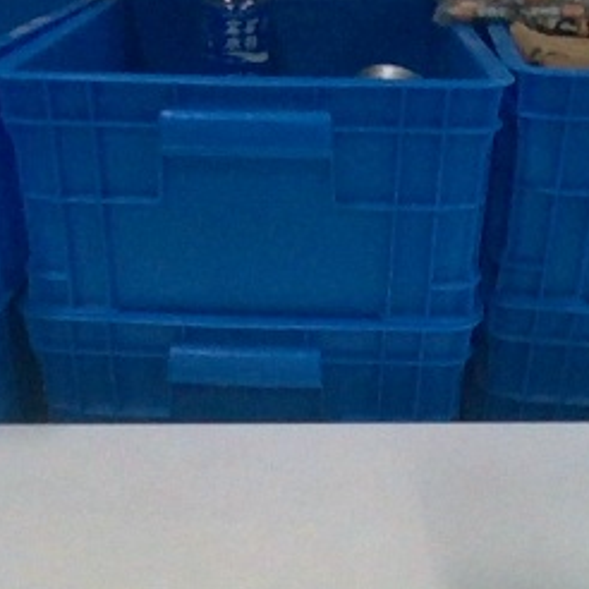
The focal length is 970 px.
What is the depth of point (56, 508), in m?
0.54
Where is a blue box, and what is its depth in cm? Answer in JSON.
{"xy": [307, 190], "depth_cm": 59.5}
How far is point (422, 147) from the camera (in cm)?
58.2
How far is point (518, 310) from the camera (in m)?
0.67
